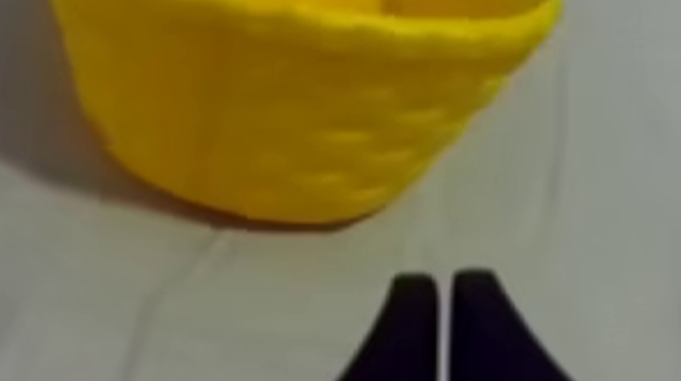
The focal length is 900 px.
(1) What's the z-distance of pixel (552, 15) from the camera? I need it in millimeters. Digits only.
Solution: 300
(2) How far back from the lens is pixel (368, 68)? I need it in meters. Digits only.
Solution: 0.276
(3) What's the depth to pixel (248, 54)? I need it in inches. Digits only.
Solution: 10.7
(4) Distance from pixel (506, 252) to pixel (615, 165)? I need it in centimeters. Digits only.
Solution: 10.2
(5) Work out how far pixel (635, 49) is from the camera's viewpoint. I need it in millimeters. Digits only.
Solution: 540
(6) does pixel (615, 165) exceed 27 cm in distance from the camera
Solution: yes
